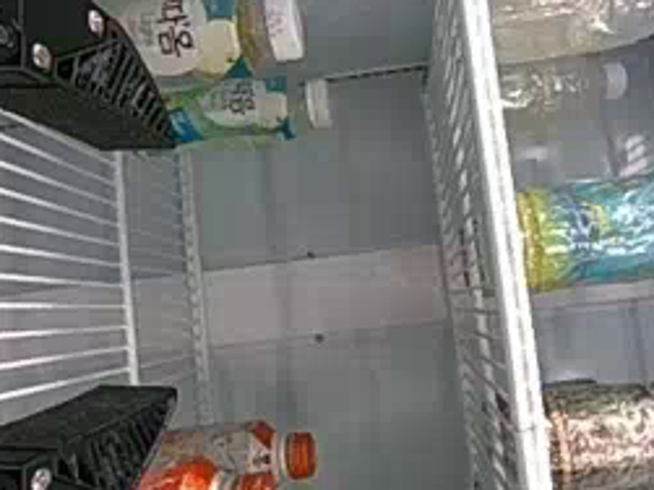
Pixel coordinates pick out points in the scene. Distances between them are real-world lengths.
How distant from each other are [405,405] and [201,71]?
40.1cm

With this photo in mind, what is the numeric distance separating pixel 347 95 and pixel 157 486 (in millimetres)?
451

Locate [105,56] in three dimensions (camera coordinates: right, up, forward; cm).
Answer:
(-5.5, 4.8, 14.8)

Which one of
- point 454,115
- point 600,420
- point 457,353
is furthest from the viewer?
point 457,353

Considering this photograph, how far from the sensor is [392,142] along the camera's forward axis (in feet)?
2.055

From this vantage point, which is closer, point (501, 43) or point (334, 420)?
point (501, 43)

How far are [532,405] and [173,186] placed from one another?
0.496 m

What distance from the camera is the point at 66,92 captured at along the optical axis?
14.0 cm

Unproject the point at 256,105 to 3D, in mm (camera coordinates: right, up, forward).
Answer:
(-58, 116, 481)

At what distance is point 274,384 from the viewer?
2.037ft

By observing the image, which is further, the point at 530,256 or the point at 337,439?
the point at 337,439

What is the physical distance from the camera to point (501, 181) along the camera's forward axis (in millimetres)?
272

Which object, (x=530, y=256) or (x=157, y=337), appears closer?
(x=530, y=256)

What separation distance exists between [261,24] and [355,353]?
1.211 ft

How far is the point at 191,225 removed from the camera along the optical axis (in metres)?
0.645

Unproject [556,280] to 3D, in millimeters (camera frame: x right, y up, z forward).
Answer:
(134, -20, 321)

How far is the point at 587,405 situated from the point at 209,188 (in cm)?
47.0

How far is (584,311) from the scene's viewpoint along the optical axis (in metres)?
0.591

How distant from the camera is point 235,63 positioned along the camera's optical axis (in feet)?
1.157

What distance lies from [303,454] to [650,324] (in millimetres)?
394

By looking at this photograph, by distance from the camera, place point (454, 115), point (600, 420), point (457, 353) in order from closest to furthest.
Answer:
point (600, 420), point (454, 115), point (457, 353)

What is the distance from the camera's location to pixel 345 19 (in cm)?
50.8

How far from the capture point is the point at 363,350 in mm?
609
